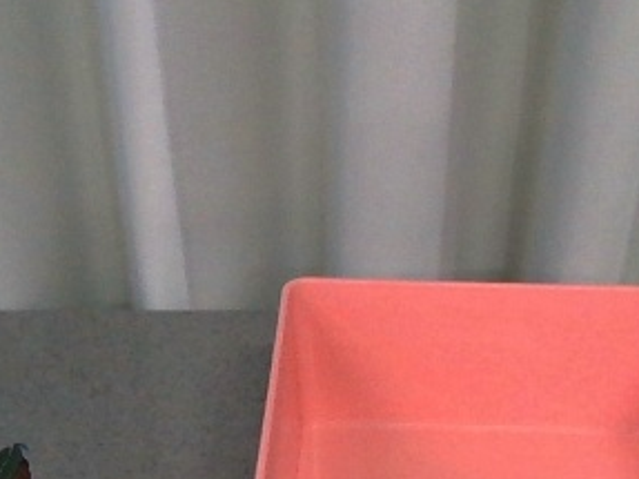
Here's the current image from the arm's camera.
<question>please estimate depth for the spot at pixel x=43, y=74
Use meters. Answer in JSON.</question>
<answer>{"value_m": 0.633}</answer>
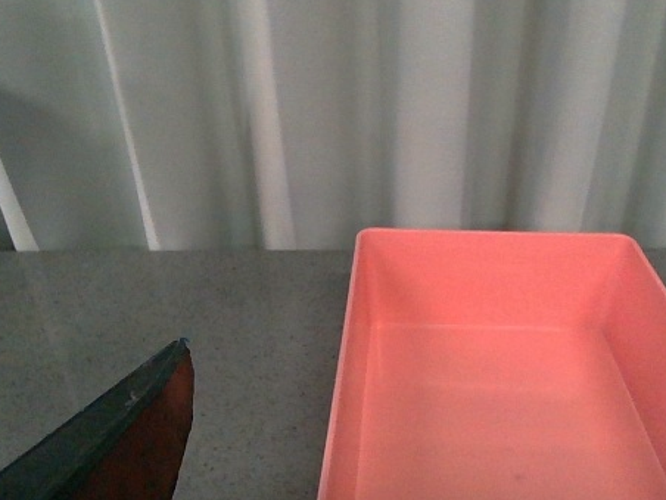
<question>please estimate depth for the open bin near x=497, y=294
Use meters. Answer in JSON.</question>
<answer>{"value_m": 0.529}</answer>
